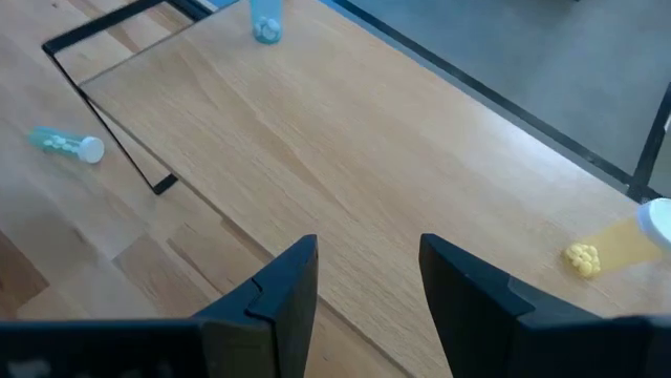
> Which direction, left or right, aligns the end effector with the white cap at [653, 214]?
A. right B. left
A.
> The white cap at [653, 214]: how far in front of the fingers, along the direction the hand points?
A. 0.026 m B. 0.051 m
B.
